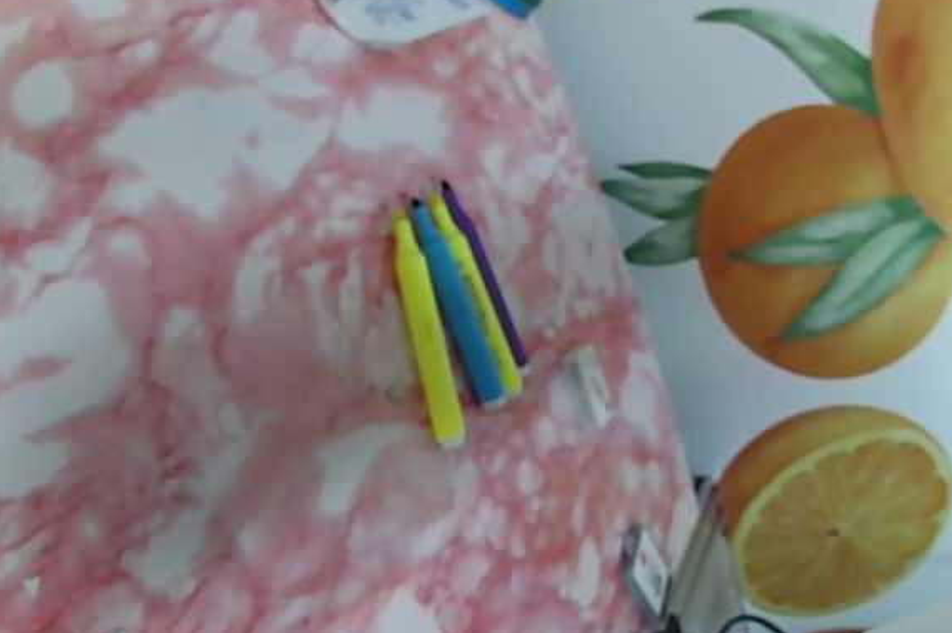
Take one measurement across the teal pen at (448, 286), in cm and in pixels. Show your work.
Actual size: about 12.0 cm
Edges: (414, 200), (496, 406)
Size in pixels = sqrt((496 - 414)^2 + (406 - 200)^2) = 222 px
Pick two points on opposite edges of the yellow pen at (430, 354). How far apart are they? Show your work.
Actual size: about 12.1 cm
Edges: (397, 214), (453, 447)
Size in pixels = sqrt((453 - 397)^2 + (447 - 214)^2) = 240 px
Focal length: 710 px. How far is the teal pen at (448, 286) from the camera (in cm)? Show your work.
Distance = focal length * actual size / size in pixels = 710 * 12.0 / 222 = 38.4 cm
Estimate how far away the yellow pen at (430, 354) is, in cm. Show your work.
Distance = focal length * actual size / size in pixels = 710 * 12.1 / 240 = 35.8 cm
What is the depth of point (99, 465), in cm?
21.1
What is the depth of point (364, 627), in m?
0.291
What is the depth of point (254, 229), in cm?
28.9
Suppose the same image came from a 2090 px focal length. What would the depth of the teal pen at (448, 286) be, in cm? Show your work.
Distance = focal length * actual size / size in pixels = 2090 * 12.0 / 222 = 113.0 cm
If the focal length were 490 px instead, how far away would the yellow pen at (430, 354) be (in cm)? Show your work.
Distance = focal length * actual size / size in pixels = 490 * 12.1 / 240 = 24.7 cm
